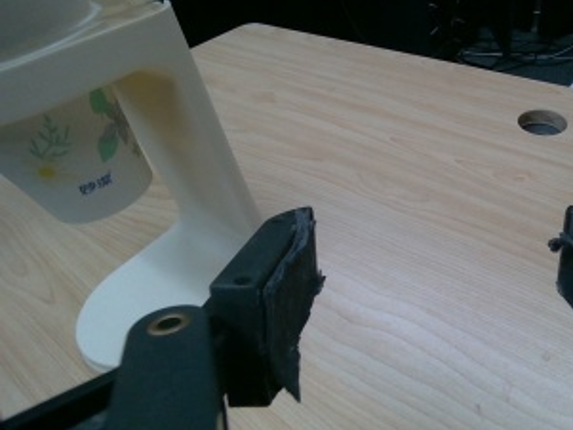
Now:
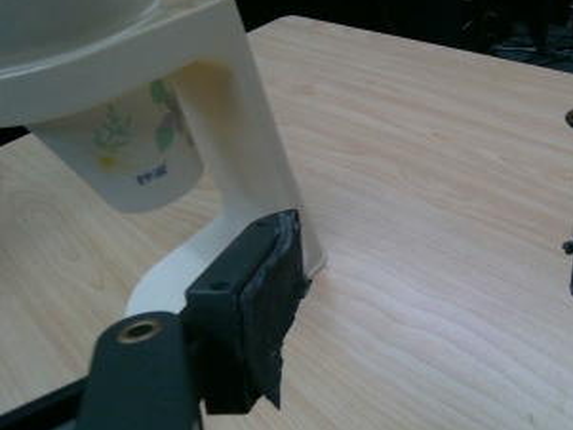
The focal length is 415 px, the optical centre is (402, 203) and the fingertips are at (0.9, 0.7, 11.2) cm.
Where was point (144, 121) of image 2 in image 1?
[84, 131]
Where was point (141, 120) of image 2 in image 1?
[81, 130]
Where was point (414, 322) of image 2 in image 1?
[368, 322]
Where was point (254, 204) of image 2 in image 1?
[208, 212]
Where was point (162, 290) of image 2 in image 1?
[116, 301]
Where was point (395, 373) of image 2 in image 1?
[349, 372]
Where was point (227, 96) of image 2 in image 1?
[172, 105]
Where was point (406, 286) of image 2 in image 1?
[361, 287]
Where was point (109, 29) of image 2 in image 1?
[42, 40]
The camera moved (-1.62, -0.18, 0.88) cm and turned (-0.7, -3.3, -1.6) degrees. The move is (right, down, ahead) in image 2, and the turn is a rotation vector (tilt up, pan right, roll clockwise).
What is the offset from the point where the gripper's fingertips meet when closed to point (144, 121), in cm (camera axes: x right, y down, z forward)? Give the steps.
Same point in image 1: (84, 131)
Lens distortion: small
Corrected for the turn = (84, 131) rotated by (0.7, 3.3, 1.6) degrees = (122, 121)
Shift in x = 122 - 144 = -22 px
Pixels from centre = 122 - 402 = -280 px
Depth = (focal length * move right - pixels from centre * move ahead) / shift = (415 * (-1.62) - (-280) * 0.88) / (-22) = (-672.3 - (-246.4)) / (-22) = -425.9 / (-22) = 19.4 cm
Right of the camera: about -12.2 cm
Down from the camera: about -3.9 cm
Offset = (right, down, depth) - fingertips = (-12.2, -3.9, 19.4) - (0.9, 0.7, 11.2) = (-13.1, -4.6, 8.2) cm
Between the fingers? no
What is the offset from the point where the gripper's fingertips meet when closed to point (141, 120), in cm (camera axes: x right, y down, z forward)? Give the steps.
Same point in image 1: (81, 130)
Lens distortion: small
Corrected for the turn = (81, 130) rotated by (0.7, 3.3, 1.6) degrees = (119, 120)
Shift in x = 119 - 141 = -22 px
Pixels from centre = 119 - 402 = -283 px
Depth = (focal length * move right - pixels from centre * move ahead) / shift = (415 * (-1.62) - (-283) * 0.88) / (-22) = (-672.3 - (-249.04)) / (-22) = -423.26 / (-22) = 19.2 cm
Right of the camera = (x - centre x) * depth / focal length = (141 - 402) * 19.2 / 415 = -12.1 cm
Down from the camera = (y - centre y) * depth / focal length = (120 - 203) * 19.2 / 415 = -3.8 cm
Offset = (right, down, depth) - fingertips = (-12.1, -3.8, 19.2) - (0.9, 0.7, 11.2) = (-13.0, -4.5, 8.0) cm
Between the fingers? no
